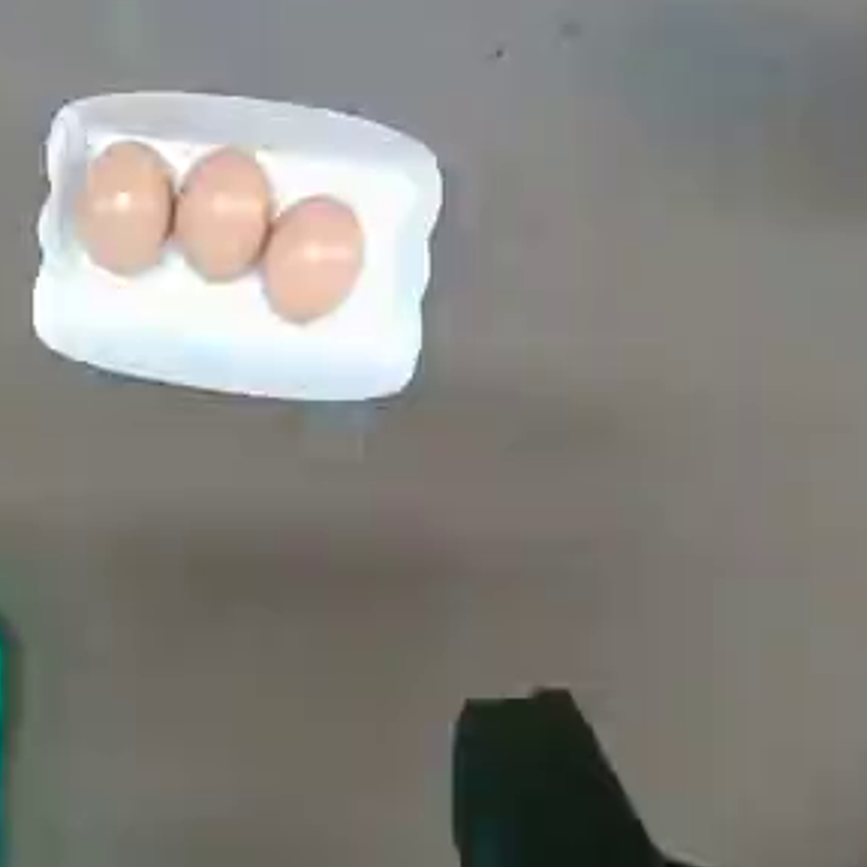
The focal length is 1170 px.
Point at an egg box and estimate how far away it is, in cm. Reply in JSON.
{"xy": [236, 254], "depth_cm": 51.0}
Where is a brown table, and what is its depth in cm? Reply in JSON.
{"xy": [733, 462], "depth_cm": 55.8}
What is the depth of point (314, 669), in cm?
57.2
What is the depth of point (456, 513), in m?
0.560
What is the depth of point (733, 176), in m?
0.537
